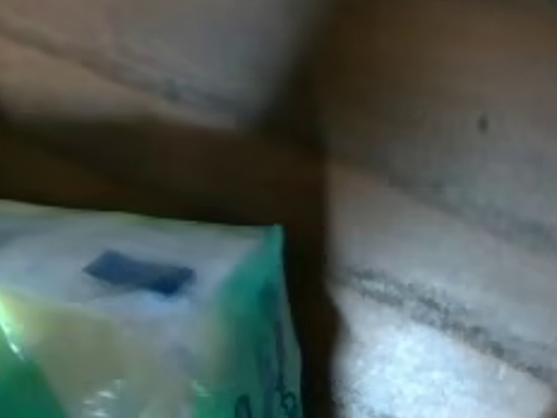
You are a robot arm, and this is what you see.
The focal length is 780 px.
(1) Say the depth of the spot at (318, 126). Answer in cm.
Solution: 8.7 centimeters
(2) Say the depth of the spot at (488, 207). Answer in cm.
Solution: 8.4 centimeters
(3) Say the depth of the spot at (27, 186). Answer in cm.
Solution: 10.6 centimeters
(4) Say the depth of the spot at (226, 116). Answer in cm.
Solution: 9.1 centimeters
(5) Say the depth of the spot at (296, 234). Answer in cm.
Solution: 9.4 centimeters
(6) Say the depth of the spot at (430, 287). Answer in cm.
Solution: 9.0 centimeters
